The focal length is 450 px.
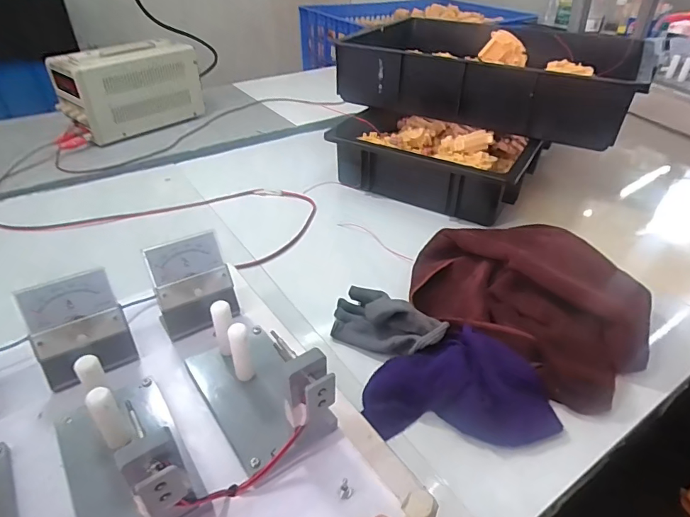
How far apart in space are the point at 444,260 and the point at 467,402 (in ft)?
0.690

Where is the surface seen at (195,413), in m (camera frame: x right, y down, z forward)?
(-0.111, 0.115, 0.332)

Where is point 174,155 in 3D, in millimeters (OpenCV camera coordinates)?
(-325, -197, 855)

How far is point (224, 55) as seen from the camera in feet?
6.797

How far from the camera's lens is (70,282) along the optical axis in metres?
0.338

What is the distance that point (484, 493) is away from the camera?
0.364 meters

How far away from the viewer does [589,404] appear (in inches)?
16.31

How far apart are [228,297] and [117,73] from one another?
2.182ft

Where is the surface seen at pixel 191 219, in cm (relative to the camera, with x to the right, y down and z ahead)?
(-23.0, -5.8, 67.2)

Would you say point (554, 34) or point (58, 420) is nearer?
point (58, 420)

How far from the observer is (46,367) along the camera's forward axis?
33.2 centimetres

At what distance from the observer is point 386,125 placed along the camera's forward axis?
2.880ft

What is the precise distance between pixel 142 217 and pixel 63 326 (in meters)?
0.336

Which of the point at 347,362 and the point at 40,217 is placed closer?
the point at 347,362

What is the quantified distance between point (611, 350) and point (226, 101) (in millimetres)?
922

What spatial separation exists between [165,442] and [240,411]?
0.382 feet

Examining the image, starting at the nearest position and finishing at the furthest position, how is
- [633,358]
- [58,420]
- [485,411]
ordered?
[58,420], [485,411], [633,358]

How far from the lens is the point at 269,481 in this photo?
29.1 centimetres

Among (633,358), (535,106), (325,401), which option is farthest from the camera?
(535,106)

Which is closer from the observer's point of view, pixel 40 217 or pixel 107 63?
pixel 40 217

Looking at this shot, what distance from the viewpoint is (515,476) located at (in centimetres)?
37.4

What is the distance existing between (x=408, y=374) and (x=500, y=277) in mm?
184

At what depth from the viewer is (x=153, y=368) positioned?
365 millimetres
